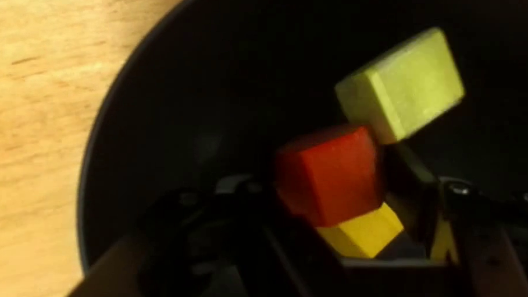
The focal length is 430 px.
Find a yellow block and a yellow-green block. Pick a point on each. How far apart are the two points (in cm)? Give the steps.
Yellow block: at (364, 233), depth ≈ 18.3 cm
Yellow-green block: at (403, 89), depth ≈ 14.8 cm
Gap in the image plane ≈ 5.8 cm
Depth gap = 18.3 - 14.8 = 3.5 cm
Straight-line distance = √(gap in the image plane² + depth gap²) = √(5.8² + 3.5²) = 6.8 cm
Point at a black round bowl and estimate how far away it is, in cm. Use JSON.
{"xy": [232, 70], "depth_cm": 17.2}
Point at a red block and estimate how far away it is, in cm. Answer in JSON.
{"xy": [328, 175], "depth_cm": 14.9}
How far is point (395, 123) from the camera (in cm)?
14.8
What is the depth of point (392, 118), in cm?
14.8
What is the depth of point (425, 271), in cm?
9.4
